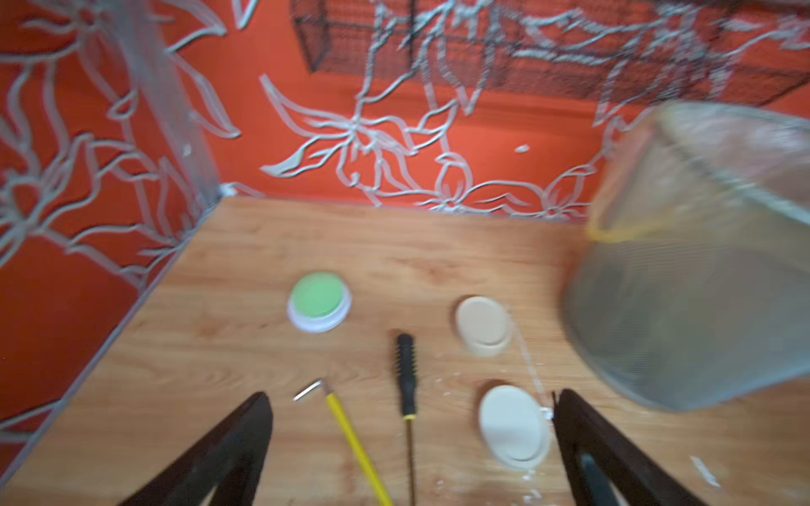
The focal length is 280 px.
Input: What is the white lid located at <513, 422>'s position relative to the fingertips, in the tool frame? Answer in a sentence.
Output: Head 4.7 in right, 9.1 in down and 5.6 in forward.
